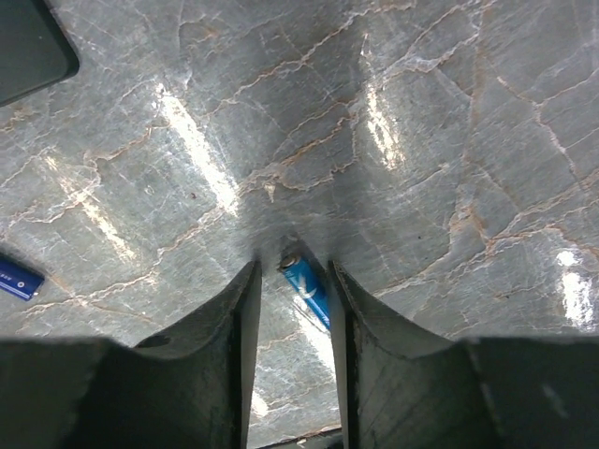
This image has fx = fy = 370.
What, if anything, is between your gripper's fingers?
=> A small blue cylinder with a coppery end.
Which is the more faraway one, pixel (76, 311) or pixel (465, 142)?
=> pixel (76, 311)
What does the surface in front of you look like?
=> It is a shiny grey surface with a marble-like pattern of pale and brownish veins.
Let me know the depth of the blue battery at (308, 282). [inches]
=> around 5.8 inches
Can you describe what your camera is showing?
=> Two black gripper fingers are on either side of a small blue cylinder with a coppery end, above a grey veined surface with another blue object at the left edge and a dark object in the top left corner.
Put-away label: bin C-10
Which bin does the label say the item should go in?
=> The label says it should go in bin C-10.
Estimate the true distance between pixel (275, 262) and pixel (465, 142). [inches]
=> around 3.3 inches
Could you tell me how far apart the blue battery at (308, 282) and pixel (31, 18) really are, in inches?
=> around 4.8 inches
